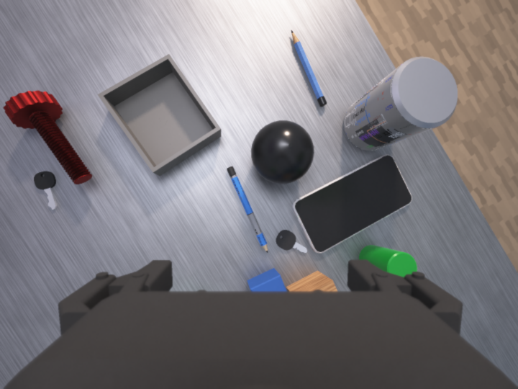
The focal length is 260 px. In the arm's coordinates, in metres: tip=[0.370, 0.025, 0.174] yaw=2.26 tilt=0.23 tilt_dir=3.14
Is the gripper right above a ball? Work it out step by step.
Ball: pixel (282, 152)
Going straight down, the gripper lands at: (236, 234)
Error right in the picture ≈ 0.044 m
Error up in the picture ≈ 0.091 m
Picture right, in the arm's axes = (cos(yaw), sin(yaw)) = (cos(2.26), sin(2.26)) = (-0.636, 0.772)
Picture up, in the arm's axes = (-sin(yaw), cos(yaw)) = (-0.772, -0.636)
Move = error right × picture right + error up × picture up = 0.044 × (-0.636, 0.772) + 0.091 × (-0.772, -0.636) = (-0.098, -0.024) m
Target = tip + move = (0.370, 0.025) + (-0.098, -0.024) = (0.272, 0.001) m
Length of the move = √((-0.098)² + (-0.024)²) = 0.101 m
Lined up (within 0.02 m)? 0.101 ≥ 0.02, so no
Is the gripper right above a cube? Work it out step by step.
Cube: pixel (267, 282)
Going straight down, the gripper lands at: (236, 234)
Error right in the picture ≈ 0.032 m
Error up in the picture ≈ -0.052 m
Picture right, in the arm's axes = (cos(yaw), sin(yaw)) = (cos(2.26), sin(2.26)) = (-0.636, 0.772)
Picture up, in the arm's axes = (-sin(yaw), cos(yaw)) = (-0.772, -0.636)
Move = error right × picture right + error up × picture up = 0.032 × (-0.636, 0.772) + (-0.052) × (-0.772, -0.636) = (0.020, 0.058) m
Target = tip + move = (0.370, 0.025) + (0.020, 0.058) = (0.390, 0.083) m
Length of the move = √(0.020² + 0.058²) = 0.061 m
Lined up (within 0.02 m)? 0.061 ≥ 0.02, so no
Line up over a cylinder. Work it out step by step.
Cylinder: pixel (389, 260)
Going straight down, the gripper lands at: (236, 234)
Error right in the picture ≈ 0.168 m
Error up in the picture ≈ -0.027 m
Picture right, in the arm's axes = (cos(yaw), sin(yaw)) = (cos(2.26), sin(2.26)) = (-0.636, 0.772)
Picture up, in the arm's axes = (-sin(yaw), cos(yaw)) = (-0.772, -0.636)
Move = error right × picture right + error up × picture up = 0.168 × (-0.636, 0.772) + (-0.027) × (-0.772, -0.636) = (-0.086, 0.147) m
Target = tip + move = (0.370, 0.025) + (-0.086, 0.147) = (0.284, 0.172) m
Length of the move = √((-0.086)² + 0.147²) = 0.170 m
Already lined up (within 0.02 m)? 0.170 ≥ 0.02, so no
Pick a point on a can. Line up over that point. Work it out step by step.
Can: pixel (402, 104)
Going straight down, the gripper lands at: (236, 234)
Error right in the picture ≈ 0.156 m
Error up in the picture ≈ 0.132 m
Picture right, in the arm's axes = (cos(yaw), sin(yaw)) = (cos(2.26), sin(2.26)) = (-0.636, 0.772)
Picture up, in the arm's axes = (-sin(yaw), cos(yaw)) = (-0.772, -0.636)
Move = error right × picture right + error up × picture up = 0.156 × (-0.636, 0.772) + 0.132 × (-0.772, -0.636) = (-0.201, 0.036) m
Target = tip + move = (0.370, 0.025) + (-0.201, 0.036) = (0.169, 0.061) m
Length of the move = √((-0.201)² + 0.036²) = 0.204 m
Already lined up (within 0.02 m)? 0.204 ≥ 0.02, so no
